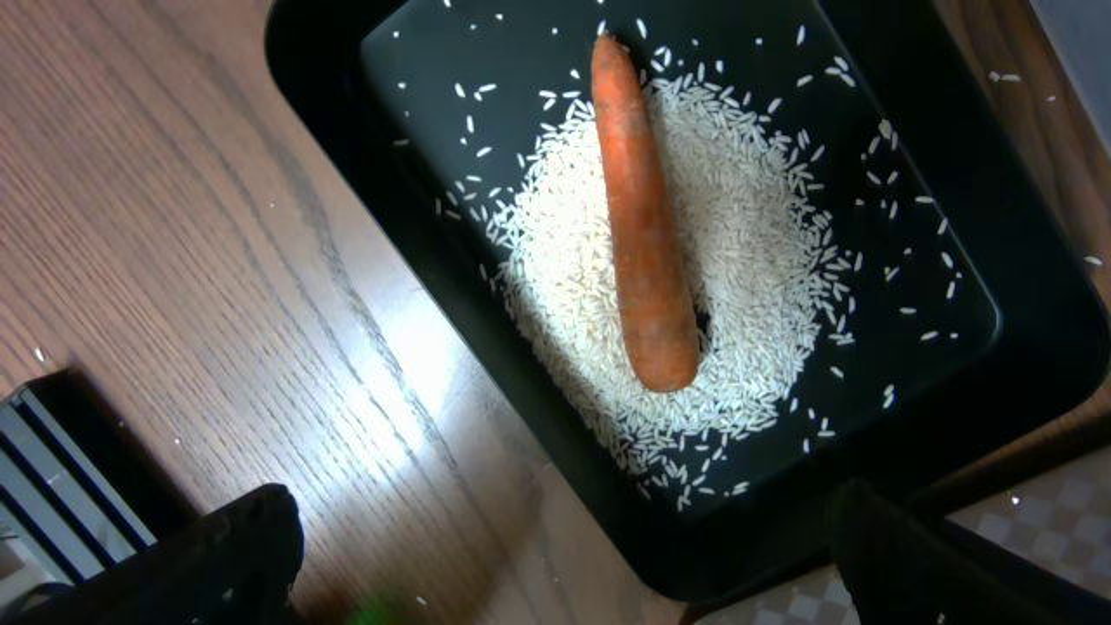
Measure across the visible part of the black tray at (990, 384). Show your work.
True span ≈ 19.0 cm
Edge pixels: (461, 332), (949, 39)
Span in the image = √((949 - 461)² + (332 - 39)²) = 569 px
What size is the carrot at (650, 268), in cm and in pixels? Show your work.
True span ≈ 12.9 cm
Edge pixels: (618, 43), (668, 391)
Span in the image = √((668 - 618)² + (391 - 43)²) = 352 px
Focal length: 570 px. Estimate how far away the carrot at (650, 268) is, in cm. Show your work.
Distance = focal length · true span / span in the image = 570 · 12.9 / 352 = 20.9 cm
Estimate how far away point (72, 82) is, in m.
0.240
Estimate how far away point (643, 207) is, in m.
0.207
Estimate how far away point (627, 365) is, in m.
0.240
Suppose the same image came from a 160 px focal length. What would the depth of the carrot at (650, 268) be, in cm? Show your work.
Distance = focal length · true span / span in the image = 160 · 12.9 / 352 = 5.9 cm
